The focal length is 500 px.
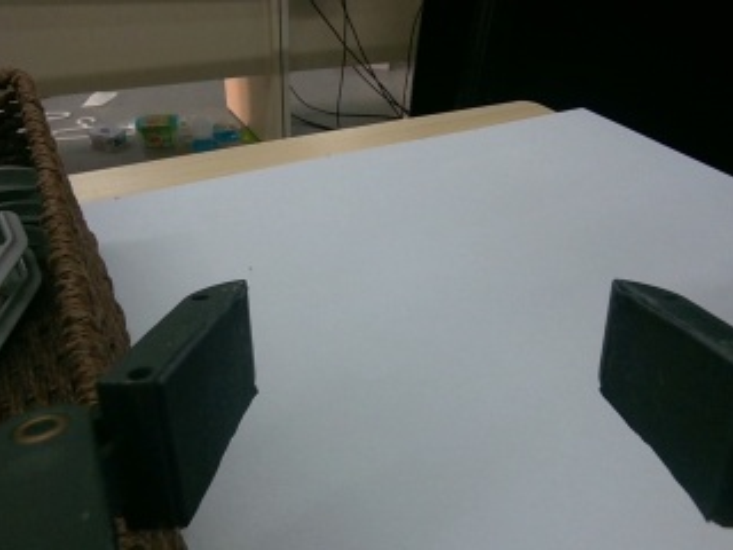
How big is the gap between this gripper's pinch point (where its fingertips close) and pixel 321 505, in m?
0.163

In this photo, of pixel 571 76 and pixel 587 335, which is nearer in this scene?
pixel 587 335

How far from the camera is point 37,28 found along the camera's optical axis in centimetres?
134.0

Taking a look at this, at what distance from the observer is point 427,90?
1547 mm

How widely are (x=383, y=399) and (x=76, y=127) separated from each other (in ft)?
7.049

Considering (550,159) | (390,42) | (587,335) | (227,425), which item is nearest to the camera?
(227,425)

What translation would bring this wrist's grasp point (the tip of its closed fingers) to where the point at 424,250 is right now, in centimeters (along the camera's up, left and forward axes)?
(2.7, -3.3, 29.3)

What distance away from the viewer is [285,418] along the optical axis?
271 millimetres

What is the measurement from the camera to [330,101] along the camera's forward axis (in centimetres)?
193.7

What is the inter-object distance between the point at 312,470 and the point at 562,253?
28.3cm

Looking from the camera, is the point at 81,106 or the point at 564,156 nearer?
the point at 564,156

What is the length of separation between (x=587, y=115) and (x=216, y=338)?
73.2 centimetres

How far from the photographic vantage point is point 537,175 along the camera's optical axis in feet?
1.748

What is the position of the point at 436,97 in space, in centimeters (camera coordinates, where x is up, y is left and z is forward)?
(55.5, -22.0, 154.2)

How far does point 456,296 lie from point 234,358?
0.287m

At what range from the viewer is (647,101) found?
1009 millimetres

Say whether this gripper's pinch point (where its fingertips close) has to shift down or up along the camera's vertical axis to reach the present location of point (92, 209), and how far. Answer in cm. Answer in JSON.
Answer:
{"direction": "up", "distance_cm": 6.1}

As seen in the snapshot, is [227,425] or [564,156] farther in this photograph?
[564,156]

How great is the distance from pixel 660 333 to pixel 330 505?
19.6 centimetres

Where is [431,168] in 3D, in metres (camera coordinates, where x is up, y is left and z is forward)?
(0.113, -0.070, 0.525)

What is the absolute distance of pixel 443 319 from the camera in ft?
1.122

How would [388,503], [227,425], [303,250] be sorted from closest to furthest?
[227,425] → [388,503] → [303,250]

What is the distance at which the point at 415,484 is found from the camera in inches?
9.71

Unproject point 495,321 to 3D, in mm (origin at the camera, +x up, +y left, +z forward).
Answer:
(-33, -91, 345)

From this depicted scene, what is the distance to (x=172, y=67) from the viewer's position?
1.570m

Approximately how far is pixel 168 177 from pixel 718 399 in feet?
1.676

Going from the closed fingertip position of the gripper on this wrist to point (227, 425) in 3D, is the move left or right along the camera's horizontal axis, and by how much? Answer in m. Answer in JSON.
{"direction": "left", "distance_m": 0.039}
